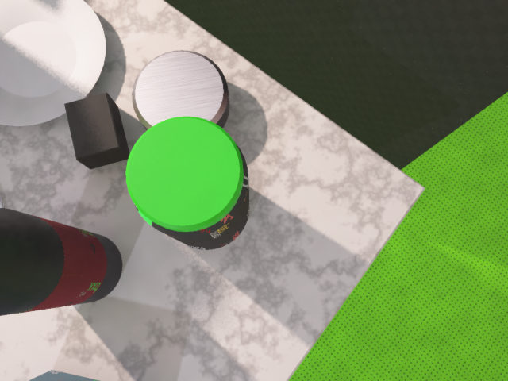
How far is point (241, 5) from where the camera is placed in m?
0.59

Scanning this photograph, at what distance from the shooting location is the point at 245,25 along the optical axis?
63.1cm

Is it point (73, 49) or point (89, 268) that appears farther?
point (73, 49)

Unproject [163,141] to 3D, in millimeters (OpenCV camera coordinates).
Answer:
(-54, -29, 245)

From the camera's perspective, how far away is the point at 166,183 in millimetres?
240

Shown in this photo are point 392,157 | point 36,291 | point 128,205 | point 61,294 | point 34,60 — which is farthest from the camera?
point 392,157

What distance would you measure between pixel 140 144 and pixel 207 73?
0.14m

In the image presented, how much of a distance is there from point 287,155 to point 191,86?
0.11m

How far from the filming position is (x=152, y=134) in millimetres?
246

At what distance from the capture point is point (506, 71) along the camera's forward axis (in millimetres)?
379

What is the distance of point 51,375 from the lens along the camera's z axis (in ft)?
1.09

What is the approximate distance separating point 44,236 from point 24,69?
241 mm

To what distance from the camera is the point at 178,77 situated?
36.3 cm

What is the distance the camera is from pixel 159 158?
0.798ft

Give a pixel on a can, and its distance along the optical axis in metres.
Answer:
[180, 89], 0.361 metres

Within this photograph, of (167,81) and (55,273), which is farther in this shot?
(167,81)

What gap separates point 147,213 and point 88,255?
0.272ft

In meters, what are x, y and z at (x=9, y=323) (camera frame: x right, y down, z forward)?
(-0.209, 0.114, 0.353)
